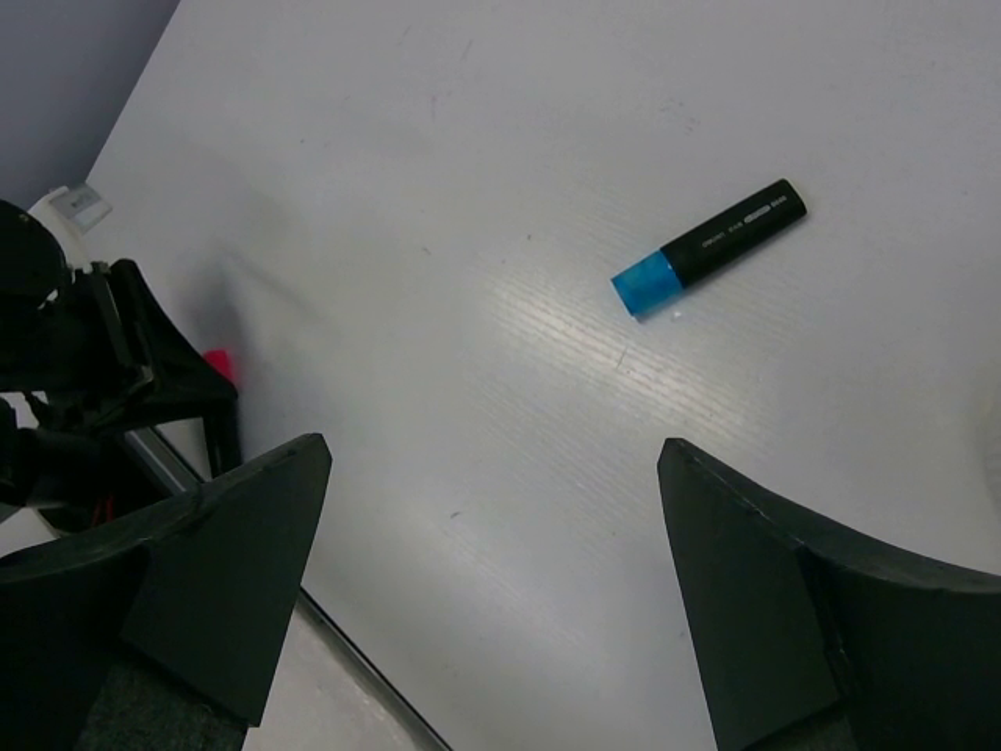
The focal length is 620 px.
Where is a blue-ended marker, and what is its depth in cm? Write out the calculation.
Position in the image: (776, 207)
Opposite edges: (623, 299), (796, 193)
Span in pixels = √((796 - 623)² + (299 - 193)²) = 203 px
Real span ≈ 10.3 cm
Distance from the camera = focal length × real span / span in pixels = 620 × 10.3 / 203 = 31.5 cm
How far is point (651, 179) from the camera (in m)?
0.360
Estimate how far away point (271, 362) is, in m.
0.464
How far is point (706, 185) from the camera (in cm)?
34.6
